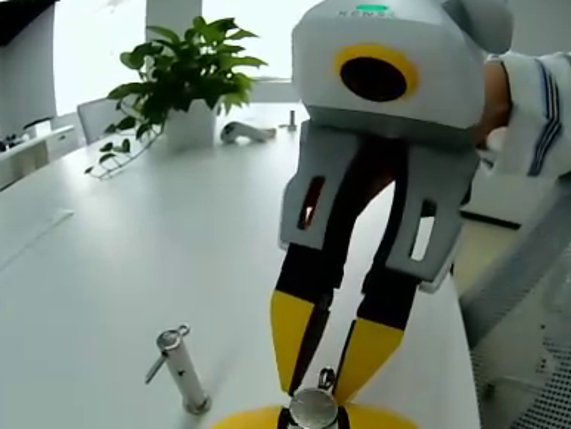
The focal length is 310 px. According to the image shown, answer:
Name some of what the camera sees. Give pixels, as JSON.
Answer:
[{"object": "cotter pin", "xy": [326, 382]}]

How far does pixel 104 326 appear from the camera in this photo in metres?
0.223

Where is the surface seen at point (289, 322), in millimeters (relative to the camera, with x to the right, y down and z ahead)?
(2, 47, 130)

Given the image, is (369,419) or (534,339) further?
(534,339)

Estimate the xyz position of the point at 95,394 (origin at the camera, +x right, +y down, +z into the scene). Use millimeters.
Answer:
(-137, 116, 162)

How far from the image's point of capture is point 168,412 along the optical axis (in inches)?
6.16

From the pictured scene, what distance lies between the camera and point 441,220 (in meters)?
0.118

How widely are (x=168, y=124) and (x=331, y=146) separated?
0.711 metres

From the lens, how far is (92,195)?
0.521m

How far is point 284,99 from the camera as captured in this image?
2348 mm

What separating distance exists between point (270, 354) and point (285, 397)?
3.7 cm

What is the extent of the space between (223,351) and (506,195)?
8.139 feet

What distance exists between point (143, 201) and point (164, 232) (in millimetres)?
135

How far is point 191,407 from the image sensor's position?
154mm

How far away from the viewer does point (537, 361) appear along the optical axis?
0.157m

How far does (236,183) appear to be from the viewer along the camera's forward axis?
516mm

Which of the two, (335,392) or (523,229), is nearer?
(335,392)

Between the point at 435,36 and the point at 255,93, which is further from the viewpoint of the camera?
the point at 255,93
